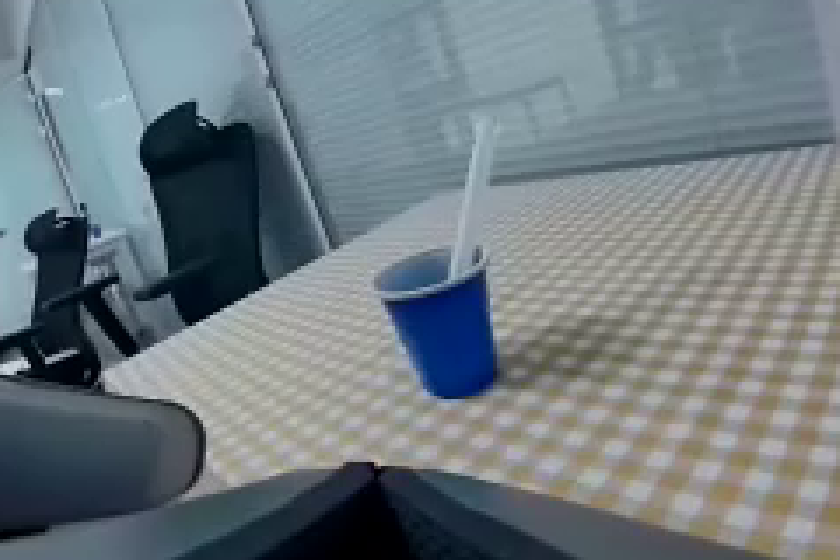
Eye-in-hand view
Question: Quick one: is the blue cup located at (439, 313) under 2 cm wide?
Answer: no

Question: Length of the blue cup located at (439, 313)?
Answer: about 8.9 cm

